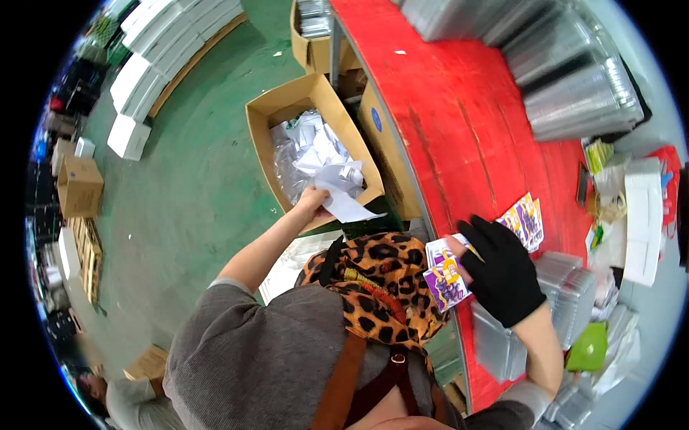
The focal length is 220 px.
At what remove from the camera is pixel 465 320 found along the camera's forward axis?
1.439 ft

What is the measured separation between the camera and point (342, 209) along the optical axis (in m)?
0.510

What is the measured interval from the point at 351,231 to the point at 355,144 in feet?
1.914

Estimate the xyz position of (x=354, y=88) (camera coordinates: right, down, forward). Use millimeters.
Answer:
(-28, -732, 1095)

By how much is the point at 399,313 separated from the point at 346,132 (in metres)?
0.800

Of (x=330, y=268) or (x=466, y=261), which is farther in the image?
(x=330, y=268)

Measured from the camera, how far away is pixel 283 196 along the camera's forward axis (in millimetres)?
908

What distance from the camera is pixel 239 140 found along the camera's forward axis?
123.7cm

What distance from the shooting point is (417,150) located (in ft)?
1.324

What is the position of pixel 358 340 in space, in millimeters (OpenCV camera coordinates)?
(-1, 137, 218)

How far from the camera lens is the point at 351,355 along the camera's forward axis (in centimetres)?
19.4

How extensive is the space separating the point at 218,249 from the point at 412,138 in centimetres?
136.7

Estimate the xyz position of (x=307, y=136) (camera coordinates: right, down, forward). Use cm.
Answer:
(-27.8, -43.4, 110.4)

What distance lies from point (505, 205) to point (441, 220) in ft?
0.619

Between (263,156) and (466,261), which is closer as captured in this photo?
(466,261)

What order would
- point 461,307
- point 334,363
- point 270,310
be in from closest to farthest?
point 334,363, point 270,310, point 461,307

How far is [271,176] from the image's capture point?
0.879 m

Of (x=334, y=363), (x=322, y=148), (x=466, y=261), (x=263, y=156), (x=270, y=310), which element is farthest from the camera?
(x=322, y=148)

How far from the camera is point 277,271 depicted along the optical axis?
89.3 centimetres

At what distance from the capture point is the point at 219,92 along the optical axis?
3.827 feet

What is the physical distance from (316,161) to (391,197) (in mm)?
479

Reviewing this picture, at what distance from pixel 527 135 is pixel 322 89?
0.878 meters

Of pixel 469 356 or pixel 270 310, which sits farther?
pixel 469 356
